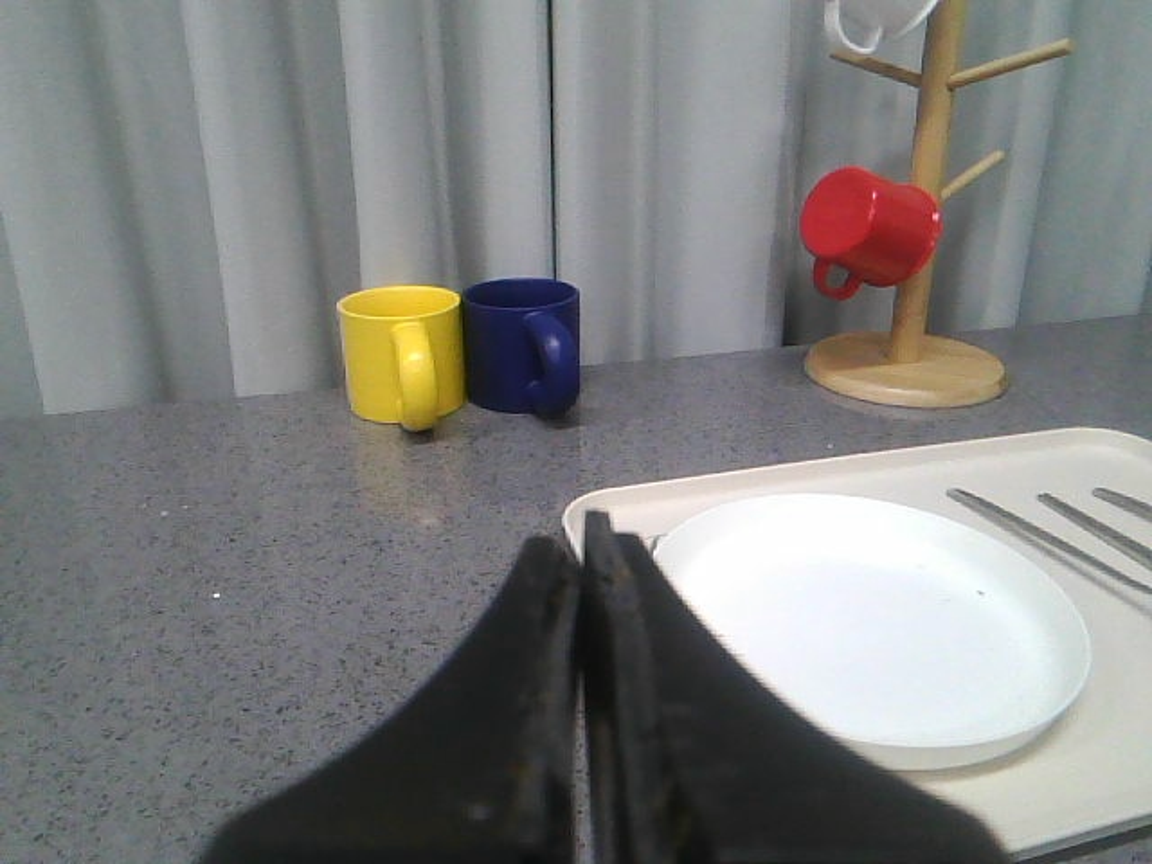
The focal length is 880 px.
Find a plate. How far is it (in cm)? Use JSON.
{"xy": [893, 621], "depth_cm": 40.7}
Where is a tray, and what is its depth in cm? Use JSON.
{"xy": [1077, 787], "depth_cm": 31.7}
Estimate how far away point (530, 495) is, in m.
0.531
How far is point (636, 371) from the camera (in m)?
0.724
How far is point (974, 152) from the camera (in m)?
0.762
